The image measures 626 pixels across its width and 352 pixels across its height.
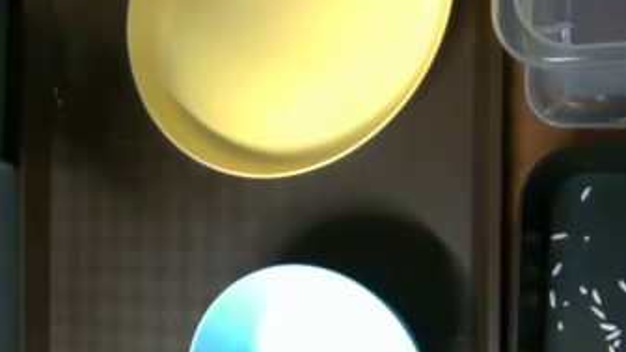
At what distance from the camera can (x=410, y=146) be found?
1.002 feet

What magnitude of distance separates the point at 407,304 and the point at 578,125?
0.112 m

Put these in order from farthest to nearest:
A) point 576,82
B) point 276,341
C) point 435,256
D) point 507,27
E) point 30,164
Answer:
point 30,164
point 276,341
point 435,256
point 576,82
point 507,27

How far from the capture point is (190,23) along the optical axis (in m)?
0.358

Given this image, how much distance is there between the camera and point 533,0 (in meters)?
0.201

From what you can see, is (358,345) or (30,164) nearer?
(358,345)

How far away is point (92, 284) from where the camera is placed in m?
0.377

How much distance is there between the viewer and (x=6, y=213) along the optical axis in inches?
15.72

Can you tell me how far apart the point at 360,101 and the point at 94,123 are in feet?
0.592

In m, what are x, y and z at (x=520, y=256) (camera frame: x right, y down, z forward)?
(0.092, 0.036, 0.277)

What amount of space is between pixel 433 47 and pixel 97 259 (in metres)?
0.240

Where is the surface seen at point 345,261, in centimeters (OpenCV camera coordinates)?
(1.6, 4.5, 31.3)

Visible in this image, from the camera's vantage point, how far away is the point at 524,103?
0.937 ft

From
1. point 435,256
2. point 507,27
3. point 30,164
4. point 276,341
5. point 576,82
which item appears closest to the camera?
point 507,27

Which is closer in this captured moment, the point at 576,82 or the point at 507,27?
the point at 507,27

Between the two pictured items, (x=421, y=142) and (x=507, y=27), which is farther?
(x=421, y=142)

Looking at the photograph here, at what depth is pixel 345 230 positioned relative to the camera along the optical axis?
1.032 ft

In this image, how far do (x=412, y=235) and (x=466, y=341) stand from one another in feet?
0.185

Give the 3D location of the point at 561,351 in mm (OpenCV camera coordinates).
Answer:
(110, 78, 272)

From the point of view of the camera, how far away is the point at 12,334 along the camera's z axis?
40.0 centimetres

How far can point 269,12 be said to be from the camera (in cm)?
34.1

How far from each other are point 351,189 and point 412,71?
0.065 metres

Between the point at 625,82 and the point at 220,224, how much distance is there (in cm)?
20.8
